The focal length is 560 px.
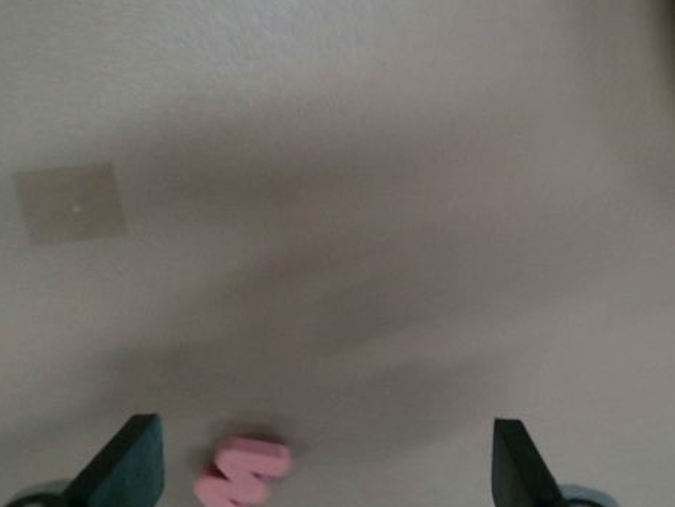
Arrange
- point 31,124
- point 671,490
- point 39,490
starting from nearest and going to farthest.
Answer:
point 31,124, point 39,490, point 671,490

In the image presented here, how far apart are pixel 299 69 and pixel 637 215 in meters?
0.133

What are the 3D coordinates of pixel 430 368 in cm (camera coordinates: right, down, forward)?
(3.5, 4.3, 21.2)

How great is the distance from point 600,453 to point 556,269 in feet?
0.284

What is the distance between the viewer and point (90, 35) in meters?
0.168

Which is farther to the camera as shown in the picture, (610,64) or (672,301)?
(672,301)

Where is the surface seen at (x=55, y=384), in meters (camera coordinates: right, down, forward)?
(-0.096, 0.044, 0.199)

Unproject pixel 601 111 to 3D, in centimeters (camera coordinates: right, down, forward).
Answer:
(9.2, -4.9, 18.7)

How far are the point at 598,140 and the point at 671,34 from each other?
0.043m

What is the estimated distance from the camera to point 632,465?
0.234m

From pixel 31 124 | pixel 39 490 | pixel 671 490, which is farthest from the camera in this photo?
pixel 671 490

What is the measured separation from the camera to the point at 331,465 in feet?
0.721

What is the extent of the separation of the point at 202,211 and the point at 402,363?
0.091 meters

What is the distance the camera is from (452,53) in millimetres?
178

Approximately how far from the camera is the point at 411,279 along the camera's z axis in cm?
20.0

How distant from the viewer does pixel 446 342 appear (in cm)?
20.9

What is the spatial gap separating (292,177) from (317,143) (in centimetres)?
1.4

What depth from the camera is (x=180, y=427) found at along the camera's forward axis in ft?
0.686

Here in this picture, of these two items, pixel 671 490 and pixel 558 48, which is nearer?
pixel 558 48

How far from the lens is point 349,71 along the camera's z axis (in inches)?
6.98

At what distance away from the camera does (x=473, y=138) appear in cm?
18.7

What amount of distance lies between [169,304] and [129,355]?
0.076ft
